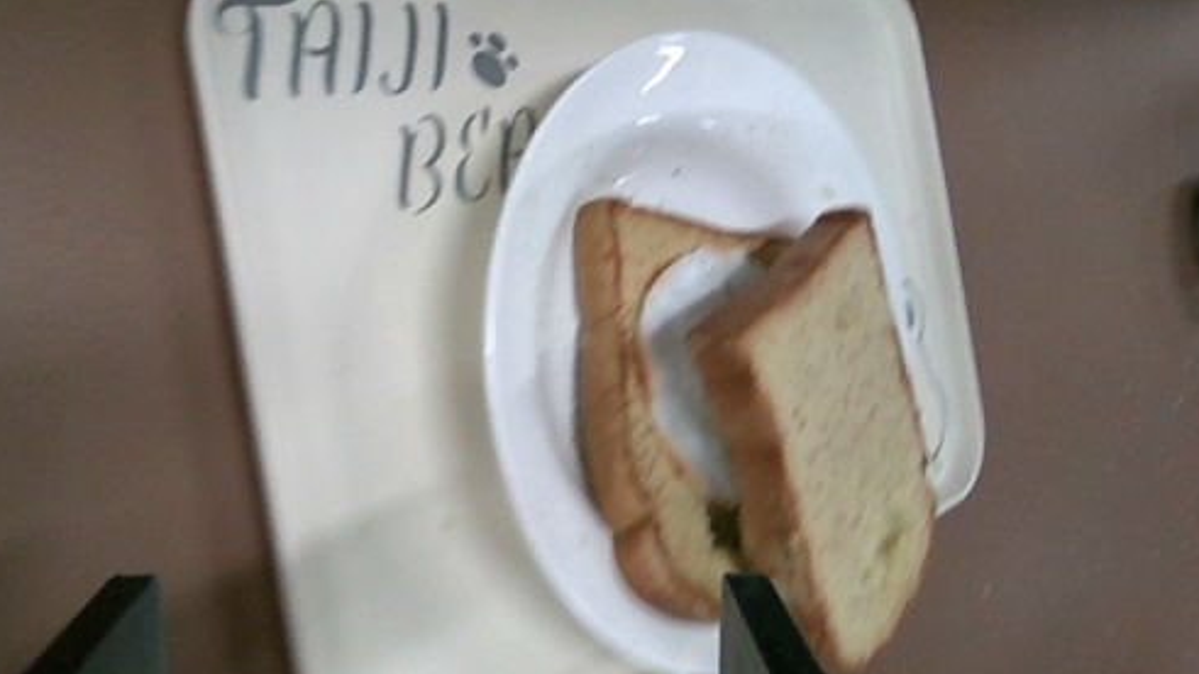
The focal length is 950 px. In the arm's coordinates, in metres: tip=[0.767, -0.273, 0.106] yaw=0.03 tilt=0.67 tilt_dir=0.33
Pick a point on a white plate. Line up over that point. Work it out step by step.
White plate: at (687, 123)
Where the gripper would land: (210, 503)
Error right in the image ≈ 0.176 m
Error up in the image ≈ 0.122 m
Image right, in the arm's axes = (cos(yaw), sin(yaw)) = (cos(0.03), sin(0.03)) = (1.000, 0.030)
Image up, in the arm's axes = (-sin(yaw), cos(yaw)) = (-0.030, 1.000)
Move = error right * image right + error up * image up = 0.176 * (1.000, 0.030) + 0.122 * (-0.030, 1.000) = (0.172, 0.127) m
Target = tip + move = (0.767, -0.273) + (0.172, 0.127) = (0.939, -0.146) m
Distance to move = sqrt(0.172^2 + 0.127^2) = 0.214 m
Lined up before the move (within 0.02 m)? 0.214 >= 0.02, so no
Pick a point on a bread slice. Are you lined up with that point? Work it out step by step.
Bread slice: at (802, 372)
Where the gripper would land: (210, 503)
Error right in the image ≈ 0.169 m
Error up in the image ≈ 0.030 m
Image right, in the arm's axes = (cos(yaw), sin(yaw)) = (cos(0.03), sin(0.03)) = (1.000, 0.030)
Image up, in the arm's axes = (-sin(yaw), cos(yaw)) = (-0.030, 1.000)
Move = error right * image right + error up * image up = 0.169 * (1.000, 0.030) + 0.030 * (-0.030, 1.000) = (0.168, 0.035) m
Target = tip + move = (0.767, -0.273) + (0.168, 0.035) = (0.935, -0.238) m
Distance to move = sqrt(0.168^2 + 0.035^2) = 0.172 m
Lined up (within 0.02 m)? 0.172 >= 0.02, so no
